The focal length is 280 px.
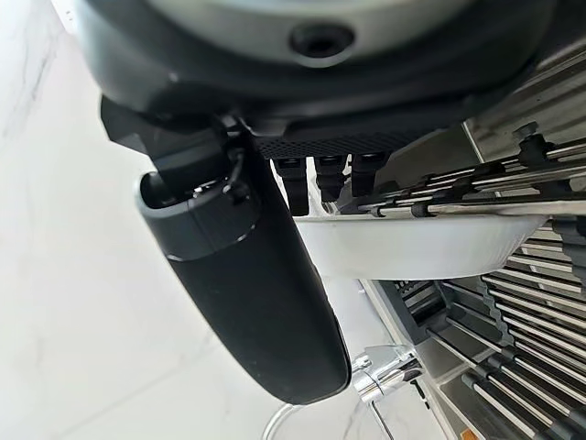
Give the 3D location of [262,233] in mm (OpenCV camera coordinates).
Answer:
(-7, 1, 69)

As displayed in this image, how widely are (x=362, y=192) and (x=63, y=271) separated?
57.0cm

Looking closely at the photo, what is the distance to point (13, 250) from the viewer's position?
487mm

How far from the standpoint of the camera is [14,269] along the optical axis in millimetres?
490

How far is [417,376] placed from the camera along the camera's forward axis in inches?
16.57

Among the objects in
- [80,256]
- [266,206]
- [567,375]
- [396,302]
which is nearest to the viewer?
[266,206]

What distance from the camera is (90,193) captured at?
49.9 cm

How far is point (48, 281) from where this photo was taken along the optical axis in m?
0.497

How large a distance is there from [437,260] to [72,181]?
59.2 cm

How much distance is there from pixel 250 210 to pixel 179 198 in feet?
0.055

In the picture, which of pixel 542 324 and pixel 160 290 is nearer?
pixel 542 324

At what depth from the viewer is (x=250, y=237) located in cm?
6.8

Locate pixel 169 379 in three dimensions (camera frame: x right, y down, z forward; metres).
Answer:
(-0.235, 0.287, 0.534)

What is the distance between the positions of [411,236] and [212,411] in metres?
0.581

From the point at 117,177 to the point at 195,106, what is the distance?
54.3 centimetres

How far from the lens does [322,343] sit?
0.292ft

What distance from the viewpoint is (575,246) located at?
171mm

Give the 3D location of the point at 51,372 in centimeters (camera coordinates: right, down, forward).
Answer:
(-44.5, 26.5, 50.9)

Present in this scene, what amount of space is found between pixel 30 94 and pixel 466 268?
694mm

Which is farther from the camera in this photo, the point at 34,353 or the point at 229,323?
the point at 34,353

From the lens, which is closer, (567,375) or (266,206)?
(266,206)

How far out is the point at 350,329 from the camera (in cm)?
56.3

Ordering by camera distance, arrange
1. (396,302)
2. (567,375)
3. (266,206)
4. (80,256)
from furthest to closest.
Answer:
(80,256)
(396,302)
(567,375)
(266,206)
